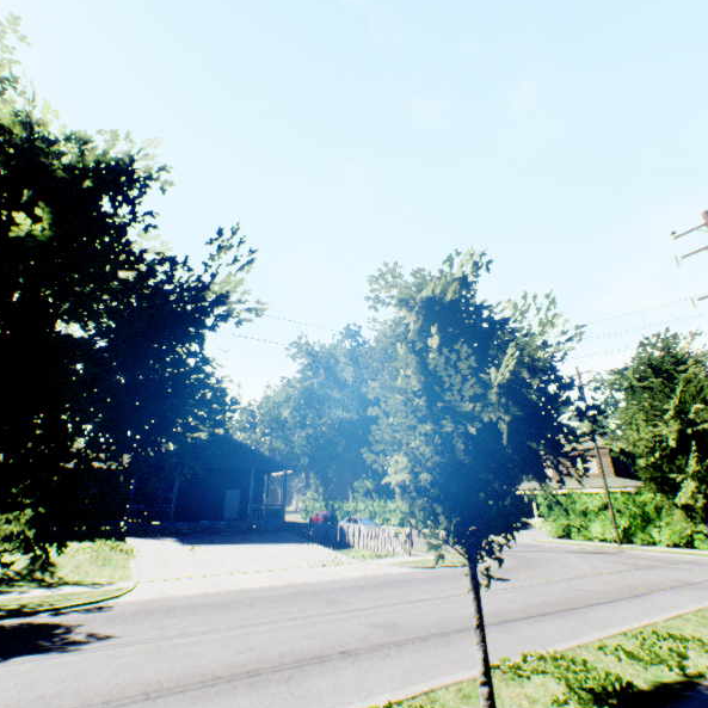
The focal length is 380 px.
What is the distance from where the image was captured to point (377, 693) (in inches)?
235

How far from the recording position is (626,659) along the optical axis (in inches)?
274

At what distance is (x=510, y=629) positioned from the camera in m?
8.94

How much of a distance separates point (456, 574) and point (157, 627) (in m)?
11.2

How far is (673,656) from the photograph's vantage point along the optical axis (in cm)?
717

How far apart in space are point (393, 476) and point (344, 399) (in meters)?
67.5

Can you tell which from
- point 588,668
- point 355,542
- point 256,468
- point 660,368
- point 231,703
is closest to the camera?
point 231,703

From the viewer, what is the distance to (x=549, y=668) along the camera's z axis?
6.59m

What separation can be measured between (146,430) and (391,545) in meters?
20.8

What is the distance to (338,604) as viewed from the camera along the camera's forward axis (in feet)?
36.2

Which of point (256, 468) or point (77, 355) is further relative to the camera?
point (256, 468)

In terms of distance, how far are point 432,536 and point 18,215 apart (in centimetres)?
617

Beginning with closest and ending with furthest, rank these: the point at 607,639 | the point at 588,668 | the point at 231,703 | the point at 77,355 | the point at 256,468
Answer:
the point at 77,355
the point at 231,703
the point at 588,668
the point at 607,639
the point at 256,468

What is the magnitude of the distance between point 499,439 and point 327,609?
25.4 feet

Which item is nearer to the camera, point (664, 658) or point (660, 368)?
point (664, 658)

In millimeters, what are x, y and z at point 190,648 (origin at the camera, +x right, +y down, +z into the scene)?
(-3288, 5912, 7659)

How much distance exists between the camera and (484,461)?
19.2ft

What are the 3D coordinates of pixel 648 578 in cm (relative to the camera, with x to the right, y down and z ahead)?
(1110, 847, 1481)

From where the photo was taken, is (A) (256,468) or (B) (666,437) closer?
(B) (666,437)

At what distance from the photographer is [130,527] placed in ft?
74.9

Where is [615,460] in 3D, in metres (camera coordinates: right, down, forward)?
(26.46, 10.79, 39.57)

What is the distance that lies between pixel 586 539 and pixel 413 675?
2763 centimetres

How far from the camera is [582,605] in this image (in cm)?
1101
